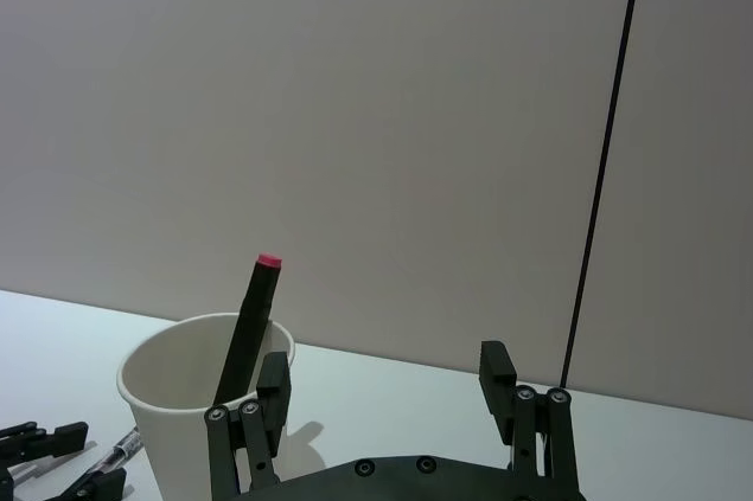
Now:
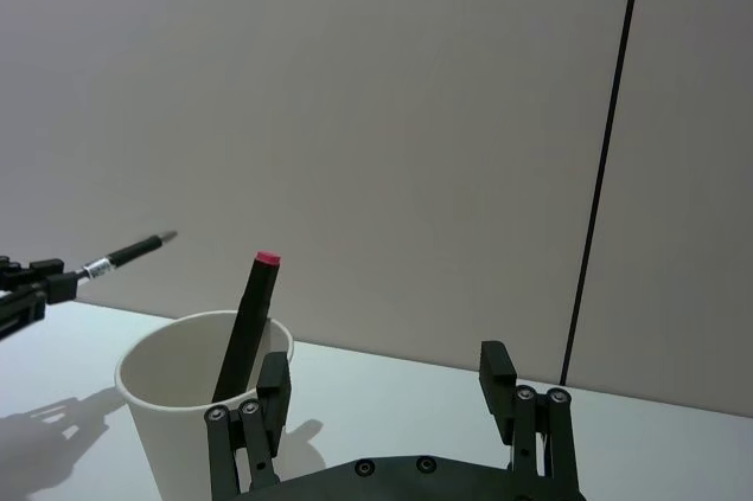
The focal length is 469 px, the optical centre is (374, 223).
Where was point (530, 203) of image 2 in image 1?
[530, 204]
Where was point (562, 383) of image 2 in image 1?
[562, 384]
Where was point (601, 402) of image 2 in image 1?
[602, 403]
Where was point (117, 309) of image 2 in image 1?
[118, 311]
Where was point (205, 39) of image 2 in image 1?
[206, 42]
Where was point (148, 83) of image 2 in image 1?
[149, 85]
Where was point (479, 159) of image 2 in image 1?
[479, 161]
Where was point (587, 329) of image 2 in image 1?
[587, 331]
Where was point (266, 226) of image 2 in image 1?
[266, 228]
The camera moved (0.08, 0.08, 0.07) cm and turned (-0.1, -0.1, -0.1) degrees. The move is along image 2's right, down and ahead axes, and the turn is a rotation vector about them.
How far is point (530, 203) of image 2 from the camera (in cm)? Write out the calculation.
Same point in image 1: (530, 204)
Lens distortion: small
Corrected for the turn = (530, 204) rotated by (0.1, 0.1, 0.1) degrees = (531, 203)
Parallax in x = 531 - 530 = 1 px, too small to triangulate
Estimated depth ≈ 36.2 cm
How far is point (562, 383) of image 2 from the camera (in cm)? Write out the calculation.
Same point in image 1: (562, 384)
Lens distortion: small
Corrected for the turn = (562, 384) rotated by (0.1, 0.1, 0.1) degrees = (563, 384)
Parallax in x = 563 - 562 = 1 px, too small to triangulate
Estimated depth ≈ 40.8 cm
